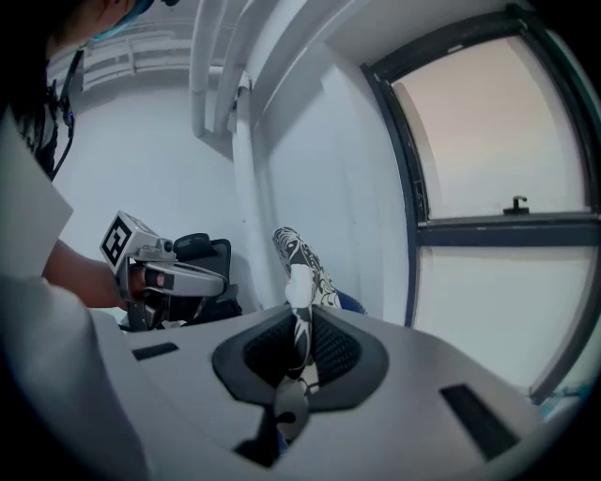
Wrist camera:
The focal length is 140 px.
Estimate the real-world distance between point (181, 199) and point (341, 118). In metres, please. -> I get 1.282 metres.
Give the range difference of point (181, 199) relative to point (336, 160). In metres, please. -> Around 0.471 metres deeper.
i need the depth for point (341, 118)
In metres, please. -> Its depth is about 0.399 metres.
